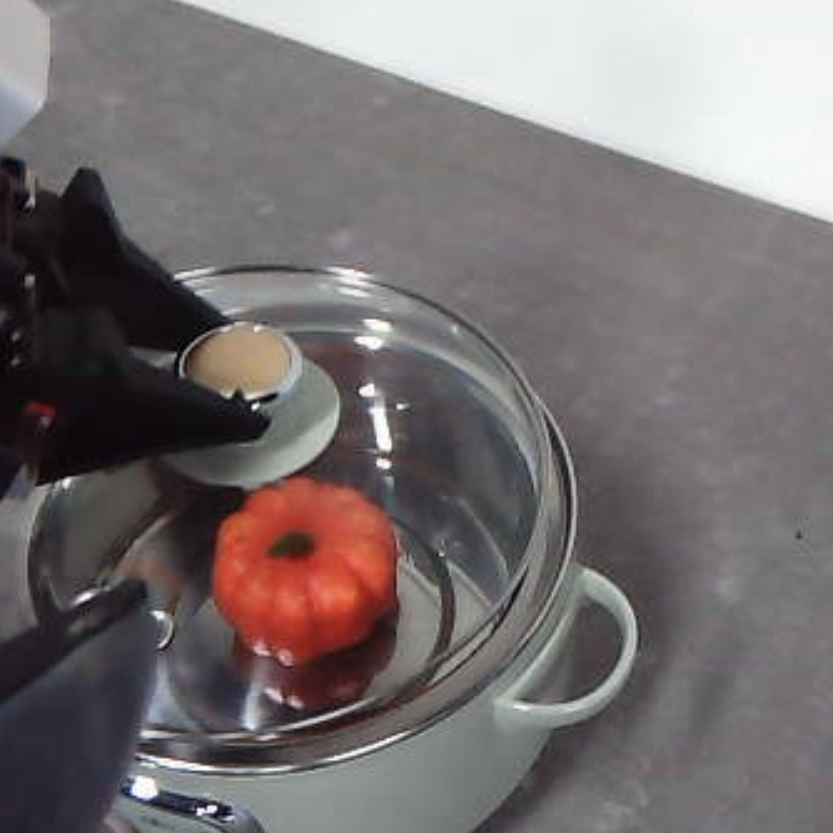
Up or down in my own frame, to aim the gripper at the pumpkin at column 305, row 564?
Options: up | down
down
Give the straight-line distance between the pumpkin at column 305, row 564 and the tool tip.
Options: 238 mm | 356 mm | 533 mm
356 mm
